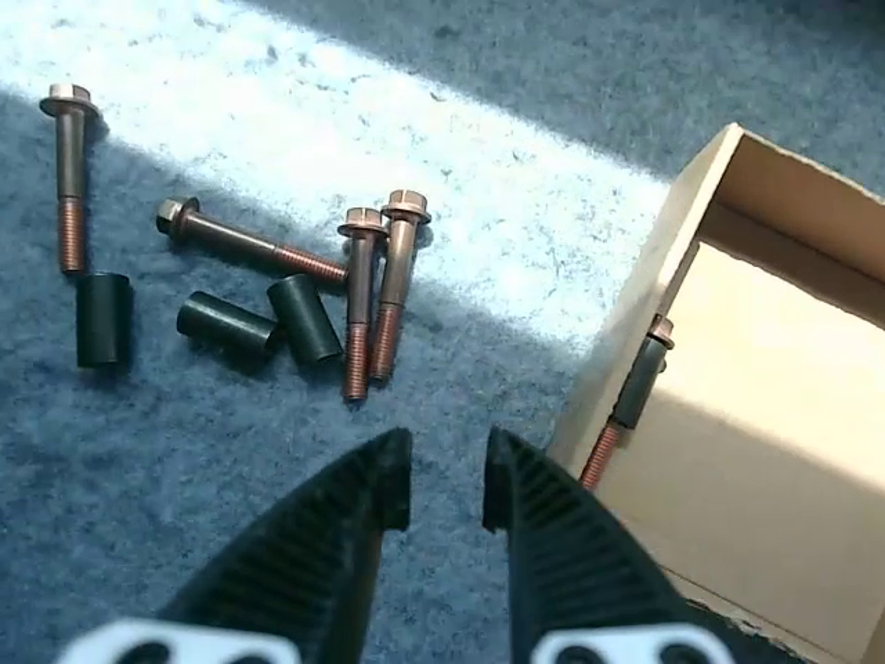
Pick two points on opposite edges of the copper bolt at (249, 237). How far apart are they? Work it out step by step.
Real size ≈ 6.8 cm
Opposite edges: (158, 211), (336, 262)
Size in the image = √((336 - 158)² + (262 - 211)²) = 185 px
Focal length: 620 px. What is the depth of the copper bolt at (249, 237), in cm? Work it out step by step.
Depth = focal length × real size / size in the image = 620 × 6.8 / 185 = 22.8 cm
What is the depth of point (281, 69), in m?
0.265
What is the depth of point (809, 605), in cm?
24.0
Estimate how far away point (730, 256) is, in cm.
26.2
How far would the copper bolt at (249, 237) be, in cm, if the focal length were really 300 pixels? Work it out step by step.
Depth = focal length × real size / size in the image = 300 × 6.8 / 185 = 11.0 cm
